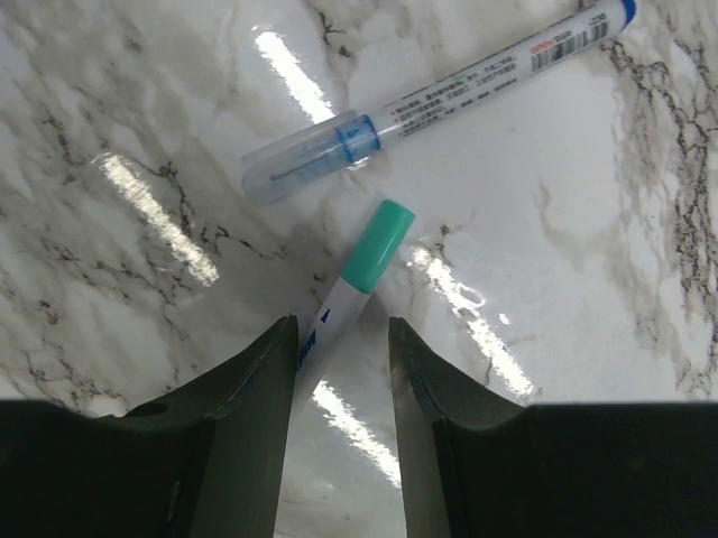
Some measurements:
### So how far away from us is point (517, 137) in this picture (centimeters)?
14.9 centimeters.

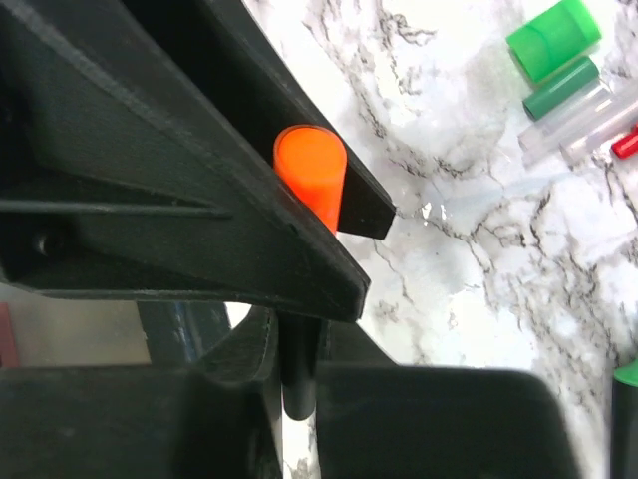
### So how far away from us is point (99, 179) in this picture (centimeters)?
7.6 centimeters.

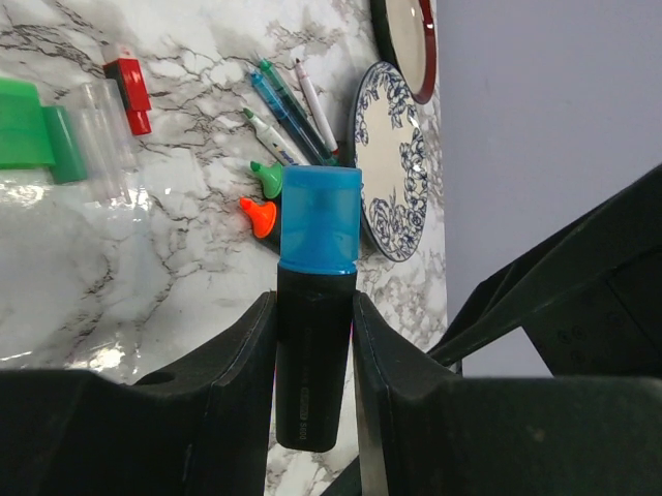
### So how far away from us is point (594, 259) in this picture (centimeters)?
14.1 centimeters.

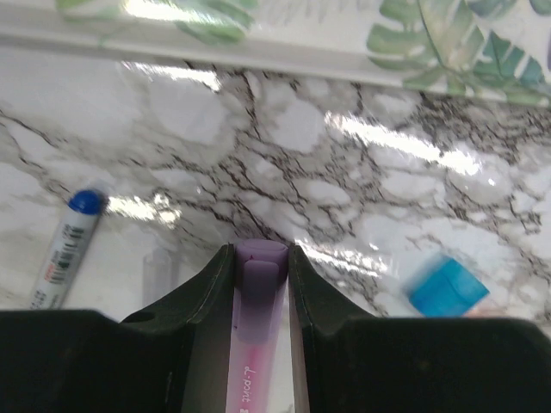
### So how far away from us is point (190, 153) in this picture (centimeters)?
13.7 centimeters.

